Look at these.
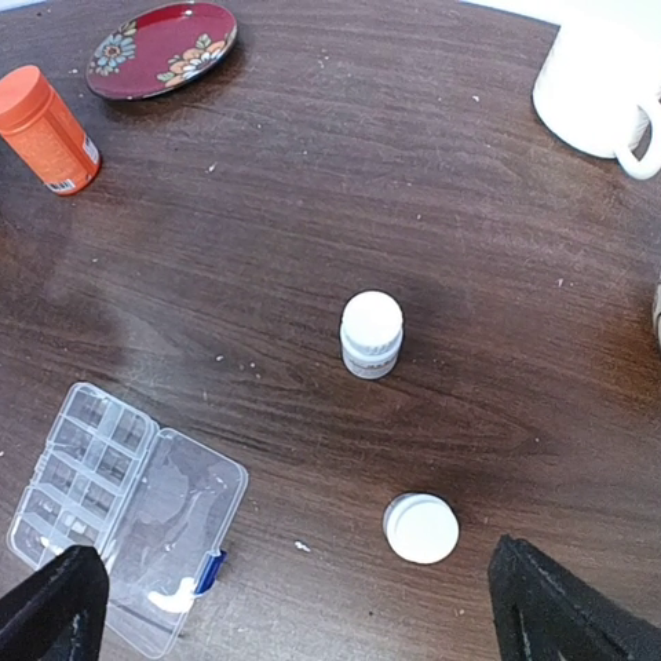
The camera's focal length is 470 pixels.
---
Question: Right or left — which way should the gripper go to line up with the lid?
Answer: left

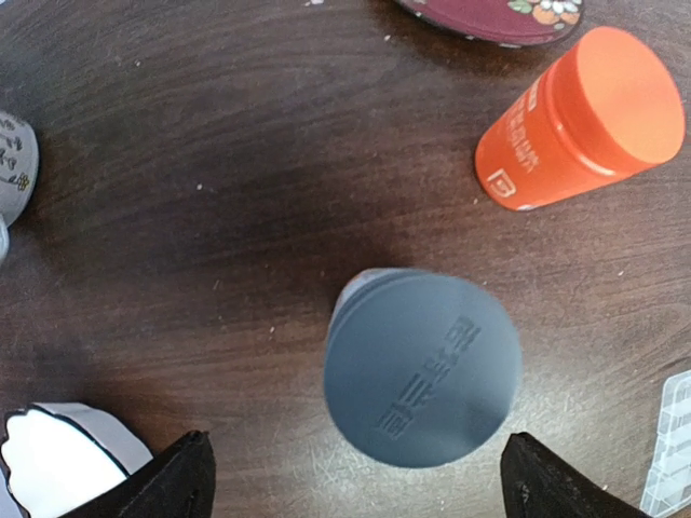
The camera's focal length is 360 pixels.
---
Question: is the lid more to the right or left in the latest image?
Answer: right

